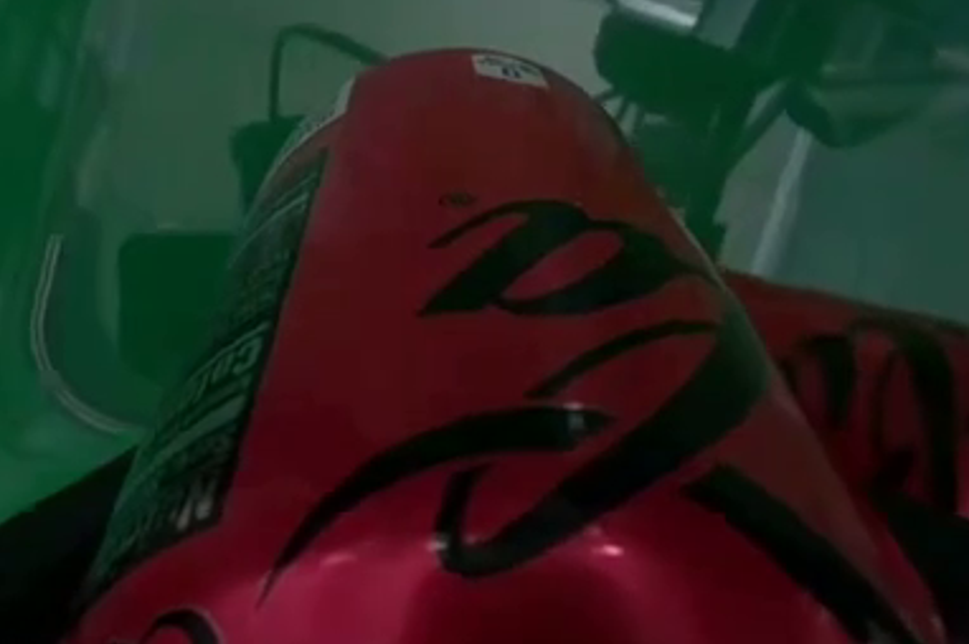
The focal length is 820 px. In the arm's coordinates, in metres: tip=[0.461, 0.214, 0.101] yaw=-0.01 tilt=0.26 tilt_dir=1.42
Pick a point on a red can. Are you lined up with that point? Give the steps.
Red can: at (498, 551)
Where the gripper would land: (442, 469)
Gap right in the picture ≈ -0.004 m
Gap up in the picture ≈ 0.010 m, after correcting for the viewing angle (in raw pixels, the point is below the landing spot)
Picture right, in the arm's axes = (cos(yaw), sin(yaw)) = (cos(-0.01), sin(-0.01)) = (1.000, -0.010)
Picture up, in the arm's axes = (-sin(yaw), cos(yaw)) = (0.010, 1.000)
Move = gap right · picture right + gap up · picture up = -0.004 · (1.000, -0.010) + 0.010 · (0.010, 1.000) = (-0.004, 0.010) m
Goal = tip + move = (0.461, 0.214) + (-0.004, 0.010) = (0.457, 0.224) m
Length of the move = √((-0.004)² + 0.010²) = 0.011 m
Lined up (within 0.02 m)? 0.011 < 0.02, so yes
